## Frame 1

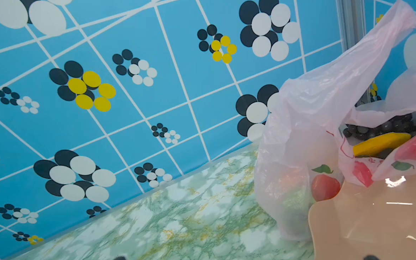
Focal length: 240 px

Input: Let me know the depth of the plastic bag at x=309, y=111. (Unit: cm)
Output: 24.8
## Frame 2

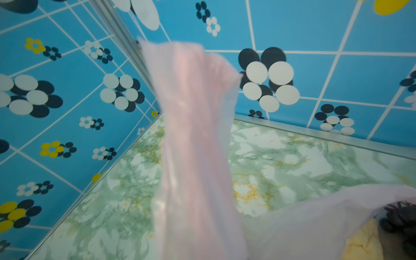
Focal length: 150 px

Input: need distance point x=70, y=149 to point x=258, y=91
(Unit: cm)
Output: 59.2
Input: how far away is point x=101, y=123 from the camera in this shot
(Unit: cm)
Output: 50.1
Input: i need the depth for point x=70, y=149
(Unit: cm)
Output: 45.1
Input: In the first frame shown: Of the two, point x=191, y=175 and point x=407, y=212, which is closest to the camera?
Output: point x=407, y=212
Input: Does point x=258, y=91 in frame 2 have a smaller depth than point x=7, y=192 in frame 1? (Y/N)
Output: Y
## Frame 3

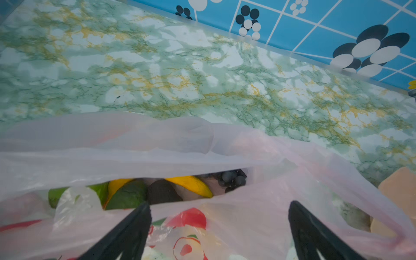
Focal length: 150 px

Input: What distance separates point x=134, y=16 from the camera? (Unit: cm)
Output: 38.9
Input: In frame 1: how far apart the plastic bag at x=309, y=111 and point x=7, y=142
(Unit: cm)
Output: 65.1
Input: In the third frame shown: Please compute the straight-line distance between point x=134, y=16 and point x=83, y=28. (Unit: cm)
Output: 12.3
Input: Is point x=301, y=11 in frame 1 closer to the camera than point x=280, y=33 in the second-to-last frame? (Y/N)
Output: N
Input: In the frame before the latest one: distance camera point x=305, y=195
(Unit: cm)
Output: 27.6
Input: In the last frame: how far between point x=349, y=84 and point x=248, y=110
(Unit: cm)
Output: 31.8
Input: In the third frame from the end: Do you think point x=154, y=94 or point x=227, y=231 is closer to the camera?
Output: point x=227, y=231
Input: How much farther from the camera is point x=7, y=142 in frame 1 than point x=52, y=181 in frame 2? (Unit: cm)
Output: 17.0
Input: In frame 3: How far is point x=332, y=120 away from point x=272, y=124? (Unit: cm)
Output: 16.4
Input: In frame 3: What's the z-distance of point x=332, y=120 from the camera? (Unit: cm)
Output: 37.3
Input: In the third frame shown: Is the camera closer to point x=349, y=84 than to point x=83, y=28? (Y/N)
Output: N
